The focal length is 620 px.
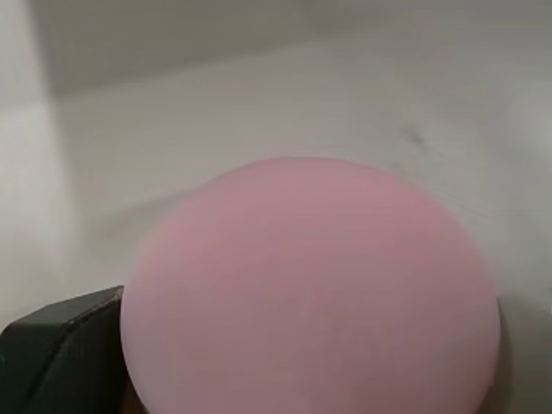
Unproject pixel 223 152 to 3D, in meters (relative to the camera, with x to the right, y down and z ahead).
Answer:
(-0.011, -0.011, 0.126)

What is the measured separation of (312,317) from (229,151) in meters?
0.052

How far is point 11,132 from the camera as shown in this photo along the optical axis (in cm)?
13.1

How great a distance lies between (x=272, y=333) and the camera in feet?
0.273

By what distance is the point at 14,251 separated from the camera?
0.111 meters

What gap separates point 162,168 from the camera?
0.406 feet

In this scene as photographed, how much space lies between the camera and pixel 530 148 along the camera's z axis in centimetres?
12.7

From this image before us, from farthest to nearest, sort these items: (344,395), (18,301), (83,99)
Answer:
(83,99) > (18,301) > (344,395)

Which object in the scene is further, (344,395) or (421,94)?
(421,94)

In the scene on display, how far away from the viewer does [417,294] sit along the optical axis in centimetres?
8.7

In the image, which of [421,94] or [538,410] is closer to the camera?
[538,410]

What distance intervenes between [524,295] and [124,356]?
0.216ft

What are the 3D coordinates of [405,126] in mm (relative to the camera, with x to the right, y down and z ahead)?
(27, -17, 131)

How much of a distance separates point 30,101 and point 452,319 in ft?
0.332

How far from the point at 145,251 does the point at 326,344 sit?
0.031 meters

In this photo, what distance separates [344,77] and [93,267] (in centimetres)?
7.0

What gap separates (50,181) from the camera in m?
0.122

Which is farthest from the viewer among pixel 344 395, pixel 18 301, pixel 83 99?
pixel 83 99

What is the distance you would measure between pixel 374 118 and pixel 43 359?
0.287 ft

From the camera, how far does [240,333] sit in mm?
83

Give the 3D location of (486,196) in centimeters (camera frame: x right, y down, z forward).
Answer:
(4.1, -0.2, 11.8)

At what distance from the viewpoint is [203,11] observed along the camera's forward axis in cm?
15.5

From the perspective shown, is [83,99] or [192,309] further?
[83,99]
